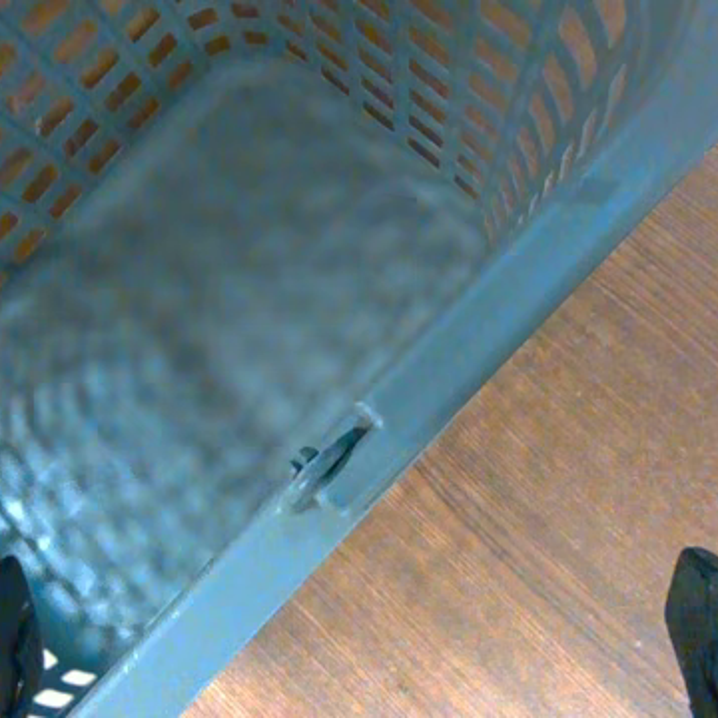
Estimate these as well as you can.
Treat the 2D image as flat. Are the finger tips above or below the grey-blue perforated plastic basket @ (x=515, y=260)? Below
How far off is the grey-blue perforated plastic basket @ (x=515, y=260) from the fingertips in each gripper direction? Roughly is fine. Right 0.04 m; up 0.03 m; forward 0.06 m
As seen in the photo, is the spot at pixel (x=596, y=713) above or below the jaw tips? Below
